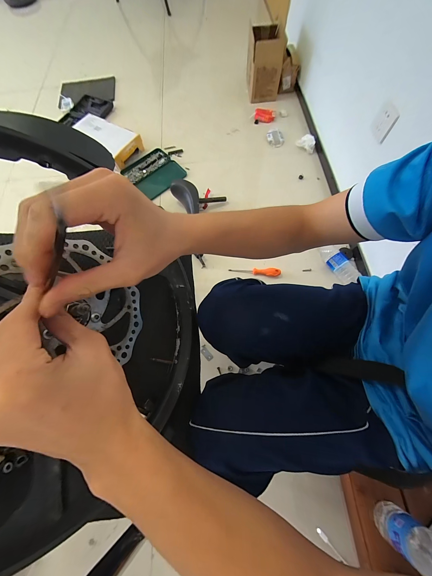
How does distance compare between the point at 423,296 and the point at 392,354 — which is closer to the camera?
the point at 423,296

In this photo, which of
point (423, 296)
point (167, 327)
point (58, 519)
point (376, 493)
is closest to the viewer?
point (58, 519)

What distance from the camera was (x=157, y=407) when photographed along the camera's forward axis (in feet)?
1.088

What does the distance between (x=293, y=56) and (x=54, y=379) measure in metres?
1.744

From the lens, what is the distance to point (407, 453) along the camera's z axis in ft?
1.156

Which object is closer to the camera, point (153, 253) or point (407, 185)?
point (153, 253)

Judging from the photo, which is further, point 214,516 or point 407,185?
point 407,185

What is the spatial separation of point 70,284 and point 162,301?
0.817ft

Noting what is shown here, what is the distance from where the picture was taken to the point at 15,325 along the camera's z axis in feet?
0.428

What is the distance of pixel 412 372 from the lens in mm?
264

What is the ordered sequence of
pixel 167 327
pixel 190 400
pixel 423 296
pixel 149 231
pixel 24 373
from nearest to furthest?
pixel 24 373 → pixel 149 231 → pixel 423 296 → pixel 190 400 → pixel 167 327

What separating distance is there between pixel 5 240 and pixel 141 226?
18.21 inches

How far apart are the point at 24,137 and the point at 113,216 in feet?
0.731

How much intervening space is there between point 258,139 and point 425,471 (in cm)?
134.3

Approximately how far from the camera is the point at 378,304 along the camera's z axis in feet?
1.359

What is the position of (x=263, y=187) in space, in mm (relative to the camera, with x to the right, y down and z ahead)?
(228, -479, 1067)

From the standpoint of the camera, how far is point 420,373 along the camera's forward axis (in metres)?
0.254

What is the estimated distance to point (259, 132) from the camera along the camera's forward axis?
1.188m

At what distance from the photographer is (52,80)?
1.369 meters

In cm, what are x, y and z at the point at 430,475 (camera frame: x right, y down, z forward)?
(32.6, 28.5, 33.9)

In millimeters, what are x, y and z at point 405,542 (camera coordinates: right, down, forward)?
(328, 439, 385)

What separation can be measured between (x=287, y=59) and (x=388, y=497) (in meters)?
1.794

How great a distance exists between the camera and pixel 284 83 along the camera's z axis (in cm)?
127.6
